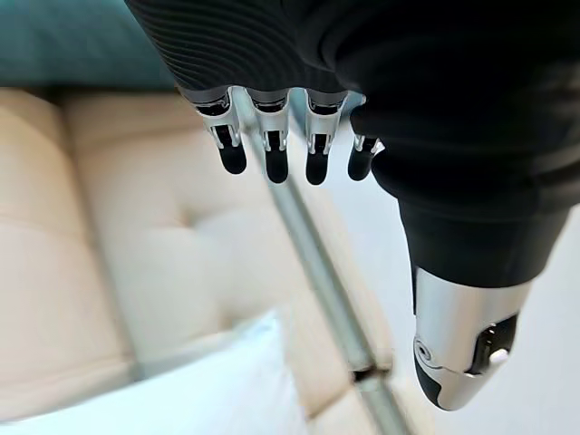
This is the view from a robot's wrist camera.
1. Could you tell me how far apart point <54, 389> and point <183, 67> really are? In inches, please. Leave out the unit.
17.1
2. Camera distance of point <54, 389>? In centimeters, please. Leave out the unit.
34.1
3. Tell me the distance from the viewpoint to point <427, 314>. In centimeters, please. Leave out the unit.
8.1
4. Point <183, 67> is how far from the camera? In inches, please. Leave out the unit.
3.3
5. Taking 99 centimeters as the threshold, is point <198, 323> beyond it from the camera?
no
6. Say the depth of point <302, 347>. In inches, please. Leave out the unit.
19.9
